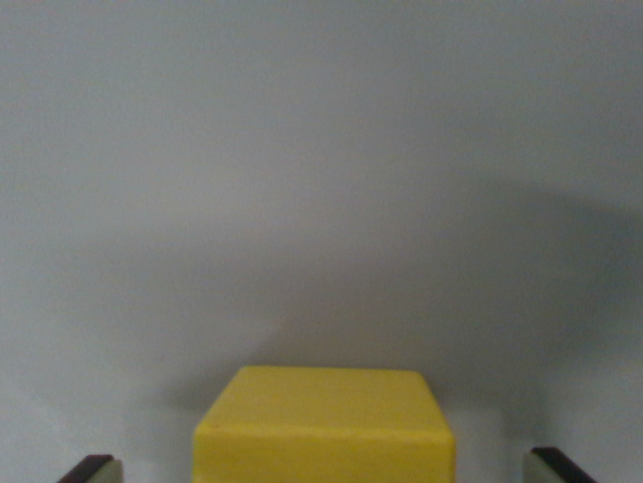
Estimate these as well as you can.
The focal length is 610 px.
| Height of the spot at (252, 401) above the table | 2.8 centimeters |
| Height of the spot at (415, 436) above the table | 4.2 centimeters |
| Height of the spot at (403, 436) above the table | 4.2 centimeters |
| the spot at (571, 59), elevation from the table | 0.0 centimeters |
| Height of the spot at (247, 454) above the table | 4.3 centimeters |
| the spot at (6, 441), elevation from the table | 0.0 centimeters |
